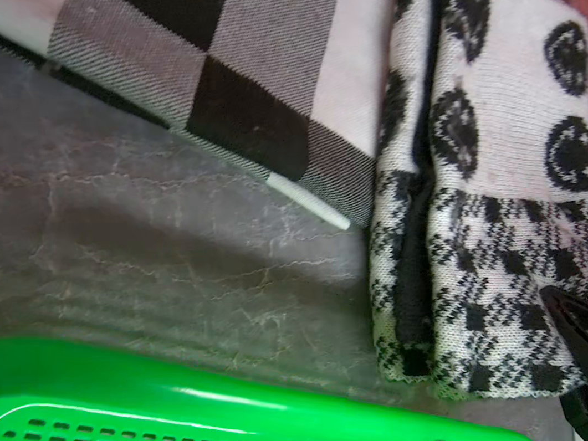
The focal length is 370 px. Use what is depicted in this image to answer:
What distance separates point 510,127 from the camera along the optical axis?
31.2cm

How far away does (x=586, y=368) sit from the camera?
25.1 centimetres

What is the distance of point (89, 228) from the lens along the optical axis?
0.205 meters

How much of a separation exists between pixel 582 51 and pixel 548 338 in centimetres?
24.9

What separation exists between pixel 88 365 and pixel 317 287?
0.608 feet

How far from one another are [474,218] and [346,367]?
14.0 cm

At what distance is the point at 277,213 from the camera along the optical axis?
27.0 cm

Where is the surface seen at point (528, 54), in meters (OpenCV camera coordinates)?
(0.187, -0.124, 0.326)

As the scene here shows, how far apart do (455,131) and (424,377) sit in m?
0.167

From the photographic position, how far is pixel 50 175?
198 mm

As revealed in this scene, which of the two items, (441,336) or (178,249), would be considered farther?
(441,336)

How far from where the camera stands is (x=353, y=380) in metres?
0.286

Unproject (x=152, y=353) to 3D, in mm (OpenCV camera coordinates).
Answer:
(-86, 75, 213)

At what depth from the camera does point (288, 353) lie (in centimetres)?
26.0

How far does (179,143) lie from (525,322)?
264 millimetres

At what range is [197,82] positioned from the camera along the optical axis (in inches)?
8.60

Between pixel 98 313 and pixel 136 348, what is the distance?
2.9 centimetres

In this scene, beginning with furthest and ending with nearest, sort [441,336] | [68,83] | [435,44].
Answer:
[435,44]
[441,336]
[68,83]

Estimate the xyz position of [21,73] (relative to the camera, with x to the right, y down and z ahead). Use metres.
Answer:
(-0.149, -0.075, 0.198)

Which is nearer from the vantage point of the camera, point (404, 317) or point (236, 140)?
point (236, 140)

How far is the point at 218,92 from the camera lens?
224mm

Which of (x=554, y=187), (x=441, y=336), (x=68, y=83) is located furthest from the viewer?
(x=554, y=187)

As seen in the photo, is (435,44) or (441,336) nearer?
(441,336)
